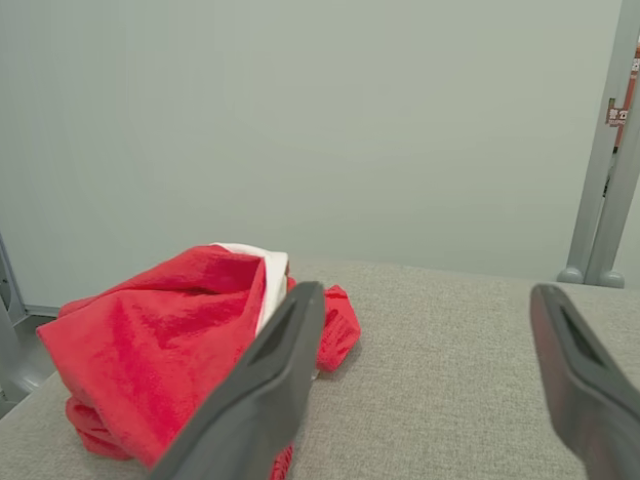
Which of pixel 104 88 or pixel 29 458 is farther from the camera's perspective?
pixel 104 88

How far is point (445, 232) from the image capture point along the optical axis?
76.0 cm

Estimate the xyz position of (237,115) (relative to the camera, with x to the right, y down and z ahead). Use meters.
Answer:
(-0.115, -0.181, 0.773)

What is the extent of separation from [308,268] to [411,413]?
21.9 centimetres

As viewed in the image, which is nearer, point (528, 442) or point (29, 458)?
point (528, 442)

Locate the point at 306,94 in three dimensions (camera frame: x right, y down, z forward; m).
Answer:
(-0.016, -0.205, 0.736)

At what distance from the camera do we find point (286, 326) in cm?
9.4

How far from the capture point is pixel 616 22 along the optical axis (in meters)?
0.595

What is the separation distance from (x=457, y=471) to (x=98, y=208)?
789 millimetres

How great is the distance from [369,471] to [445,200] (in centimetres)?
54.5

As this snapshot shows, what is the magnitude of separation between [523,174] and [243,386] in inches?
27.56

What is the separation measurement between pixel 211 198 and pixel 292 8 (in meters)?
0.308

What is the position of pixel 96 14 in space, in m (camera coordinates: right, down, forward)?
(-0.301, -0.309, 0.764)

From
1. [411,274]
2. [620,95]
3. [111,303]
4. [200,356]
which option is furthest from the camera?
[620,95]

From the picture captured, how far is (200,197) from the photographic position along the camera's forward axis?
83.9 cm

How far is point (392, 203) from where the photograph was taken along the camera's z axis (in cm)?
76.4

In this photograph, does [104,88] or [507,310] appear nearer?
[507,310]

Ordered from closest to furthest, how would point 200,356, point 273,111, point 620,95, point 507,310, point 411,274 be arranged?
1. point 200,356
2. point 507,310
3. point 411,274
4. point 620,95
5. point 273,111

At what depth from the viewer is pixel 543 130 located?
66.8cm

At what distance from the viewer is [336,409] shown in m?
0.296

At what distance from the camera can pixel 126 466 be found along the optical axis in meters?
0.279

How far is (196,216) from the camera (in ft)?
2.800

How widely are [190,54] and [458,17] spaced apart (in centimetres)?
37.4
